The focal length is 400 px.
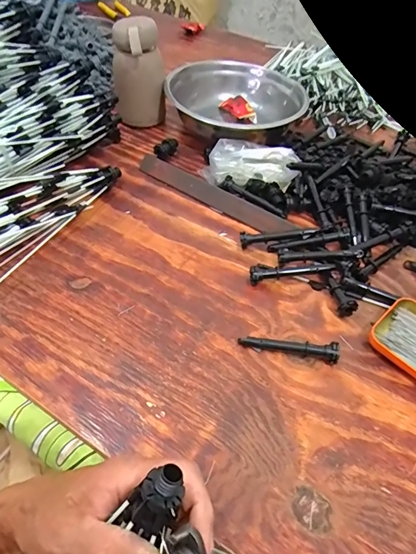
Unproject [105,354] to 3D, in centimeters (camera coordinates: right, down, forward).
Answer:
(-9.9, 7.4, 38.0)

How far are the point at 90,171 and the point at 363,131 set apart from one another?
1.554 ft

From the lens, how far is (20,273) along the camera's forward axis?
0.441m

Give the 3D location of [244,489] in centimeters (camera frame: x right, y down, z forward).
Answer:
(2.9, 16.6, 30.9)

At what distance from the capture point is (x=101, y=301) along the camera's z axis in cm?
42.1

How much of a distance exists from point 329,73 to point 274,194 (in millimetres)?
443

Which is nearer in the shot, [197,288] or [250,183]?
[197,288]

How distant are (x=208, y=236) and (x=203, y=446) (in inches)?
10.07

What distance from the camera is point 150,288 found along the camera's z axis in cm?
43.6

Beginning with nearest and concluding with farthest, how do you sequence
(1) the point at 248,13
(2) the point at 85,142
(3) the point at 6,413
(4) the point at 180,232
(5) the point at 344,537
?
(5) the point at 344,537 → (3) the point at 6,413 → (4) the point at 180,232 → (2) the point at 85,142 → (1) the point at 248,13

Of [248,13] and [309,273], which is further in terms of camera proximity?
[248,13]

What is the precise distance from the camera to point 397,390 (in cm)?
37.5

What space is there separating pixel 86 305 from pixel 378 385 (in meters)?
0.303

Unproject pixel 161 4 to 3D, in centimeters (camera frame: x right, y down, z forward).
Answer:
(-22.8, -133.5, 193.5)

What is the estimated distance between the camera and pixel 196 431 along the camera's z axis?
33.6 cm

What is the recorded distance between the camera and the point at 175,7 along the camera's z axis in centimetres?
190.3

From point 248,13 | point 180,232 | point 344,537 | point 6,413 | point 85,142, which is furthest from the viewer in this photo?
point 248,13

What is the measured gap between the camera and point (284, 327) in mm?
411

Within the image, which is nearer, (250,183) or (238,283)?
(238,283)

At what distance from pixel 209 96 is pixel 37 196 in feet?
1.232

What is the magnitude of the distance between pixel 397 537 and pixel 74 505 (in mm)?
234

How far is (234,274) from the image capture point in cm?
45.6

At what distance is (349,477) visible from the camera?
318 millimetres
